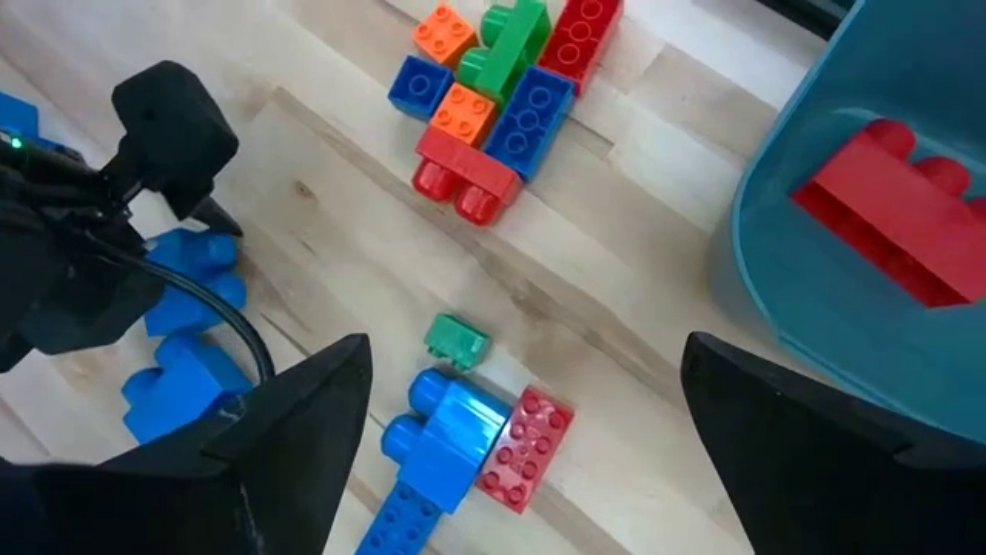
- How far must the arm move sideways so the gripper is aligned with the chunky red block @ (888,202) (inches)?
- The lateral offset of the chunky red block @ (888,202) from the gripper fingertips is 7.6 inches to the right.
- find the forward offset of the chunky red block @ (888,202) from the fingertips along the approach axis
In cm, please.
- Along the tool axis, the chunky red block @ (888,202) sits beyond the tool tip by 15.4 centimetres.
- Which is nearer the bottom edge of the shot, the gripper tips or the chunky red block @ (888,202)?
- The gripper tips are closer to the bottom edge than the chunky red block @ (888,202).
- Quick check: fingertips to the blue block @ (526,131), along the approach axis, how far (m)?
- Moving straight along its axis, the tool tip reaches the level of the blue block @ (526,131) after 0.220 metres.
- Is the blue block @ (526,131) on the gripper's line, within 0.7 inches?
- no
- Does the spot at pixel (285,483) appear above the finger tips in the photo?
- No.
